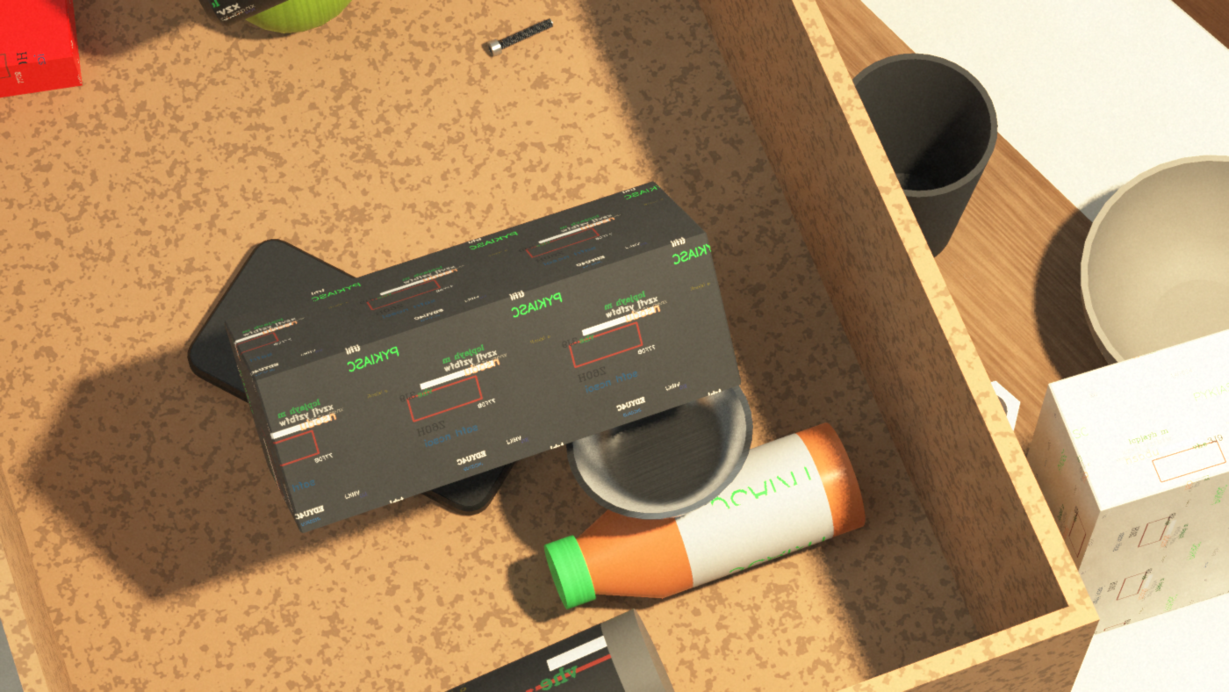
Could you work out the distance between the cup near (930, 134) and the point at (300, 511)?
A: 0.36 meters
B: 0.10 meters
C: 0.19 meters
A
Which object lies further away from the lens, the bolt near (518, 37) or the box near (484, 354)?
A: the box
B: the bolt
B
In this picture, how far from the camera is the bowl near (666, 457)?
A: 2.17 meters
B: 3.32 meters
C: 1.42 meters
D: 0.93 meters
C
Need depth of the cup near (930, 134) from the camera.
A: 3.17 meters
B: 1.49 meters
B
If I'm looking through this camera, how far away is the point at (677, 672)?
A: 0.24 meters
B: 1.43 meters
C: 0.78 meters
D: 0.43 meters
B
